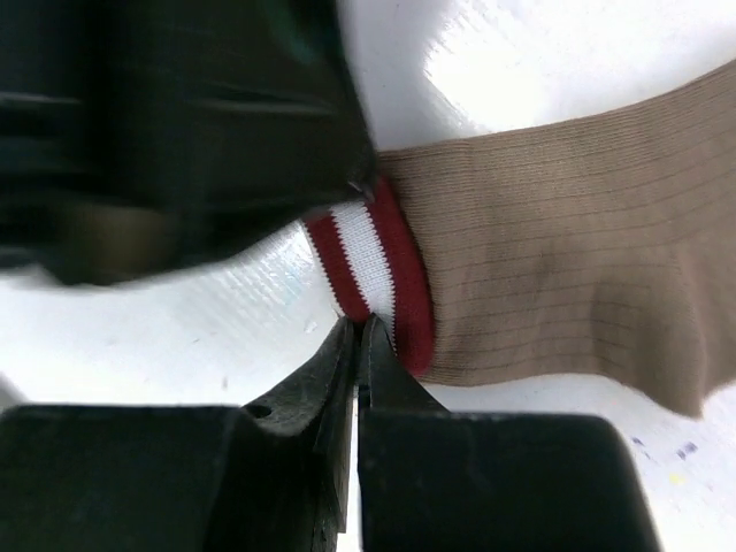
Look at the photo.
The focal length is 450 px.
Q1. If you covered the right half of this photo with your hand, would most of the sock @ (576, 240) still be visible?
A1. No

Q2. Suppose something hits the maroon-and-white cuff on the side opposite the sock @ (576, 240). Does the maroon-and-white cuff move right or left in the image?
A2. Right

